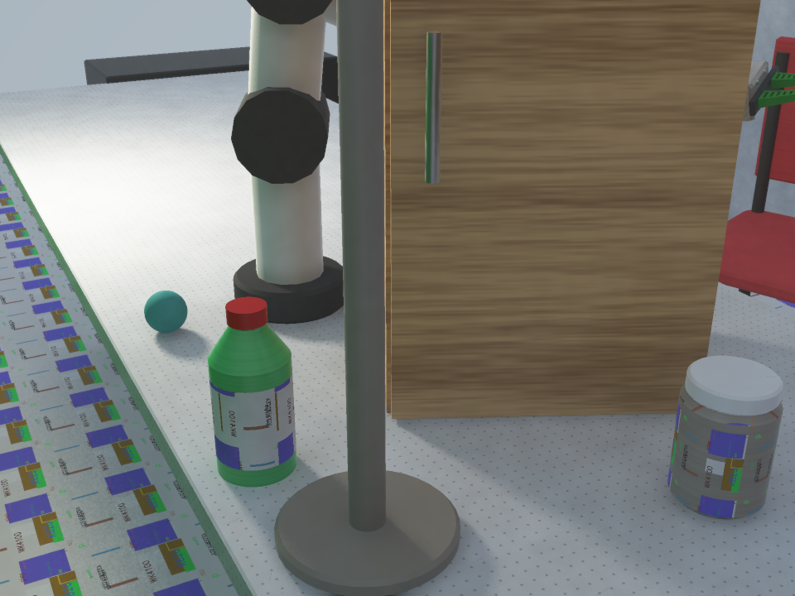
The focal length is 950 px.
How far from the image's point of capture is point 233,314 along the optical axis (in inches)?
26.79

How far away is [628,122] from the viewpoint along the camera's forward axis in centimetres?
70.8

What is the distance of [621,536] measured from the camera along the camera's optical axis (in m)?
0.666

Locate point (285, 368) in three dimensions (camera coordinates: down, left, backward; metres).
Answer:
(0.052, 0.083, -0.698)

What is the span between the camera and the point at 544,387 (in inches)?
31.43

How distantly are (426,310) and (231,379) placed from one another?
172mm

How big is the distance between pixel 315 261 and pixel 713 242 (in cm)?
41.5

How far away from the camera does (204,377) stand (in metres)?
0.878

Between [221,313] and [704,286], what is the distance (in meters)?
0.497

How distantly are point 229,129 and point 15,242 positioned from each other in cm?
187.5

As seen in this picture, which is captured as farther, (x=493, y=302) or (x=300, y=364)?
(x=300, y=364)

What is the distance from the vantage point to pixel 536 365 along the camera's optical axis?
31.08 inches

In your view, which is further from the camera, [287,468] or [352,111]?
[287,468]

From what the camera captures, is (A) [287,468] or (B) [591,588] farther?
(A) [287,468]

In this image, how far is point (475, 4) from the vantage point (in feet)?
2.195

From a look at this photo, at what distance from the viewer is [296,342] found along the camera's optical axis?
0.943 m

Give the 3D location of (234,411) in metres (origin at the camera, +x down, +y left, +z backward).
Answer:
(0.083, 0.119, -0.694)
